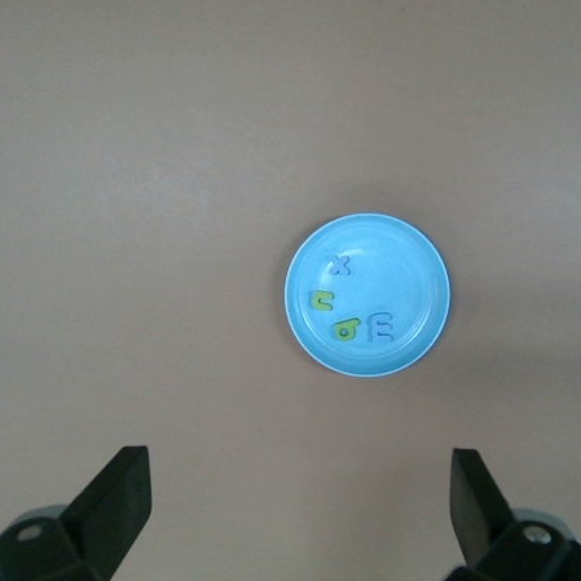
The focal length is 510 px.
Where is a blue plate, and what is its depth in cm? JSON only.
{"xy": [368, 293], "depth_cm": 63.9}
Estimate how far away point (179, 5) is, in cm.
60.9
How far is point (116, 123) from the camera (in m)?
0.623
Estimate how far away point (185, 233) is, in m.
0.637
